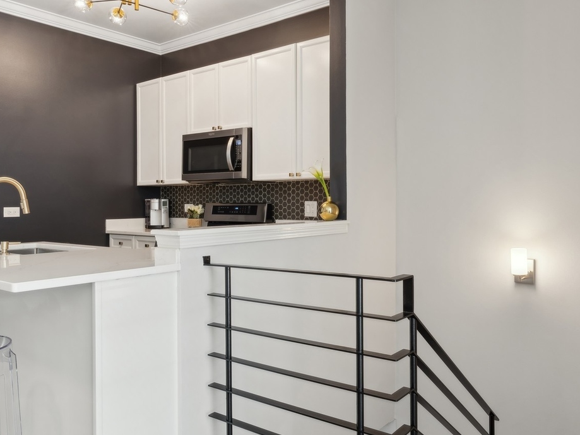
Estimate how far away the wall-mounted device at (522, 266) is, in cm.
306.2
